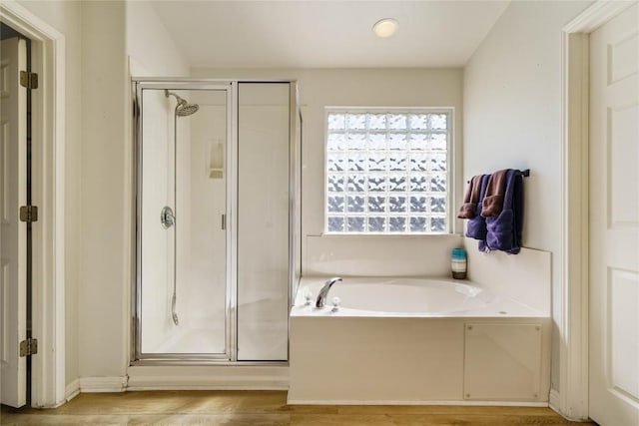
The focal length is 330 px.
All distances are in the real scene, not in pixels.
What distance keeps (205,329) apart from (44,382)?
30.7 inches

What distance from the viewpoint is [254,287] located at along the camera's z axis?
6.49 feet

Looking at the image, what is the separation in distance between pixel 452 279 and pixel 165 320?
2.06m

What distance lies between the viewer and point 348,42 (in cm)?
240

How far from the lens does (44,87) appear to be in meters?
1.63

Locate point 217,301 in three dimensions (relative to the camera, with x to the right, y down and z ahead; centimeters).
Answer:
(-61, 53, 198)

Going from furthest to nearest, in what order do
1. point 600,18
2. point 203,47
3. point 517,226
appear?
point 203,47 > point 517,226 > point 600,18

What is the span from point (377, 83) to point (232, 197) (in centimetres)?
155

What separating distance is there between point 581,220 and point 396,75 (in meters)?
1.70

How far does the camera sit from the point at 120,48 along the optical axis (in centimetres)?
183

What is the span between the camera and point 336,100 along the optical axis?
267 centimetres

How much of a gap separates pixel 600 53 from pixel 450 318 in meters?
1.42

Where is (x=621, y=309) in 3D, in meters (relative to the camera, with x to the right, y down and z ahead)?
(1.30, 0.42, 1.43)

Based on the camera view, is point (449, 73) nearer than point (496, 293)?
No

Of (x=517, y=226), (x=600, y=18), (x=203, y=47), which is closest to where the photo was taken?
(x=600, y=18)

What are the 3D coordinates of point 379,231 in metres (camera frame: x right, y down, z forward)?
(0.50, 0.16, 2.75)

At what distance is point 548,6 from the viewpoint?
1723mm

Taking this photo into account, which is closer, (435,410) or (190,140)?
(435,410)

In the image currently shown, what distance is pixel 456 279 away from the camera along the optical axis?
2.57 metres

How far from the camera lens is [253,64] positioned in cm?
262

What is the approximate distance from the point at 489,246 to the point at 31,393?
259 centimetres

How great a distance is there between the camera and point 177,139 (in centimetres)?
206

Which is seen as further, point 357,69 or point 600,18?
point 357,69
